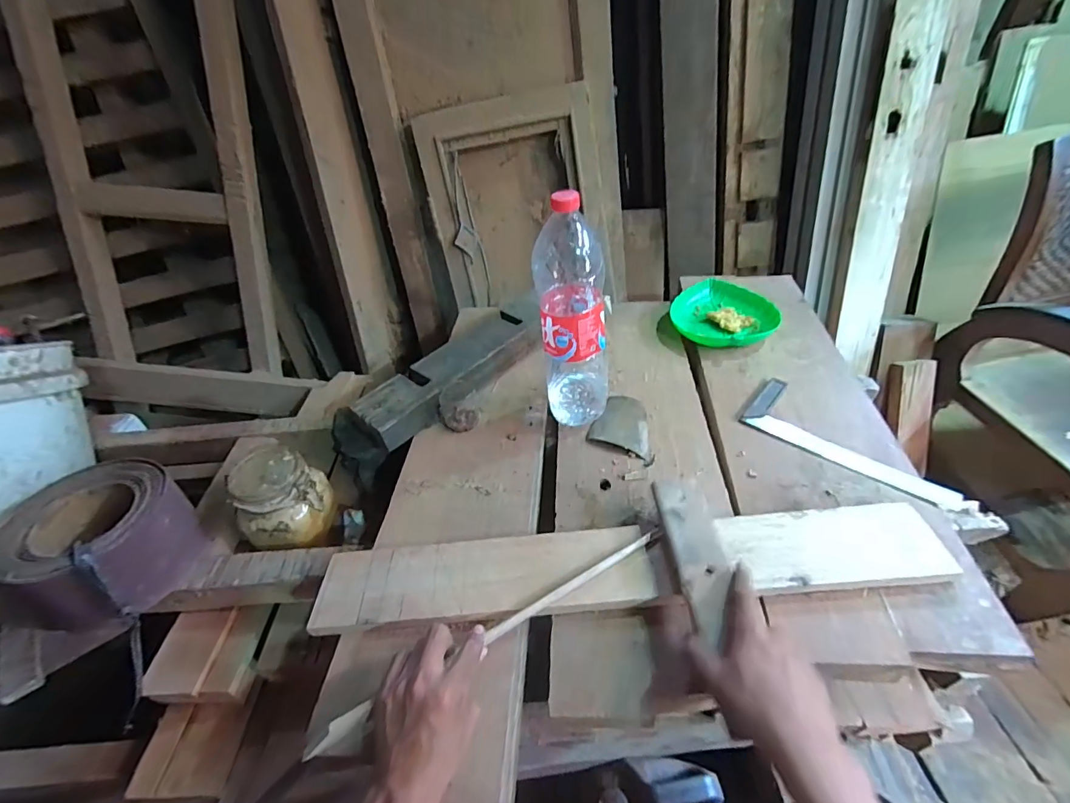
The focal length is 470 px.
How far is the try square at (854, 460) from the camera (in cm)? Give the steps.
Edges: (752, 395), (978, 510)
Physical span ≈ 34.1 cm
Span in the image = √((978 − 752)² + (510 − 395)²) = 254 px
Distance = focal length × physical span ÷ span in the image = 470 × 34.1 ÷ 254 = 63.1 cm
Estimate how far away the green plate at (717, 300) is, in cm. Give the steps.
Edges: (674, 298), (771, 335)
Physical span ≈ 18.7 cm
Span in the image = √((771 − 674)² + (335 − 298)²) = 104 px
Distance = focal length × physical span ÷ span in the image = 470 × 18.7 ÷ 104 = 84.5 cm
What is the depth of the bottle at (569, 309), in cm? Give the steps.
Edges: (562, 189), (580, 426)
Physical span ≈ 30.9 cm
Span in the image = √((580 − 562)² + (426 − 189)²) = 238 px
Distance = focal length × physical span ÷ span in the image = 470 × 30.9 ÷ 238 = 61.0 cm
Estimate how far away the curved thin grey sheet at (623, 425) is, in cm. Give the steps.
Edges: (587, 432), (652, 459)
Physical span ≈ 10.2 cm
Span in the image = √((652 − 587)² + (459 − 432)²) = 70 px
Distance = focal length × physical span ÷ span in the image = 470 × 10.2 ÷ 70 = 68.5 cm
